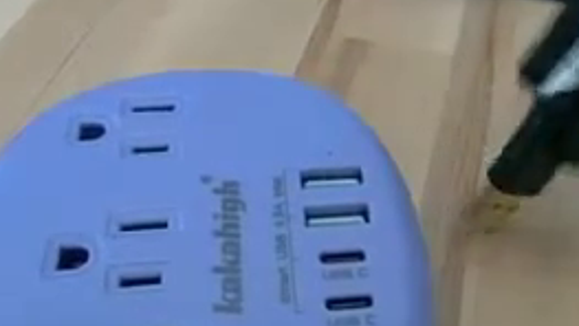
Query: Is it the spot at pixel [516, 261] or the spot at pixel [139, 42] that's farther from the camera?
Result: That's the spot at pixel [139, 42].
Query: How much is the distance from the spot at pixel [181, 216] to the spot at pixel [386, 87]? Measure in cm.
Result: Around 9.4 cm.
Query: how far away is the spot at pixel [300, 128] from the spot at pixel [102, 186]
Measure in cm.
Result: ~4.2 cm
